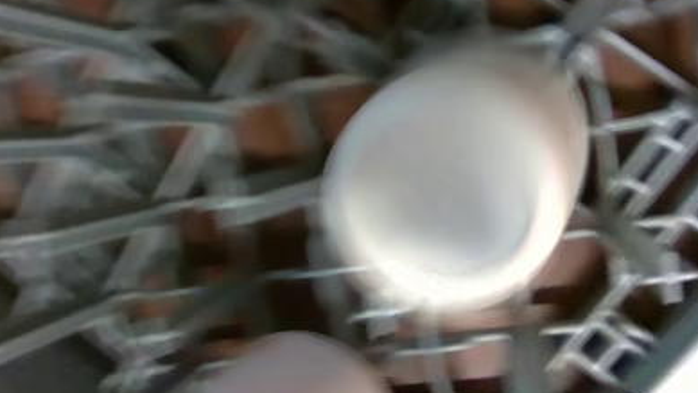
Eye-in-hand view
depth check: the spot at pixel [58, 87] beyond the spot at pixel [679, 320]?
Yes
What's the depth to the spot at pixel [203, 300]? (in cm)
27 cm
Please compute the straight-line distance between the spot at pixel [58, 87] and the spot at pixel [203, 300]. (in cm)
12 cm
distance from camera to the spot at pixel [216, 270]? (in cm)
27 cm
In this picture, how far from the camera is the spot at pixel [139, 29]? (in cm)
26 cm
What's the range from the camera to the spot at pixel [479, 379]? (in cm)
25 cm
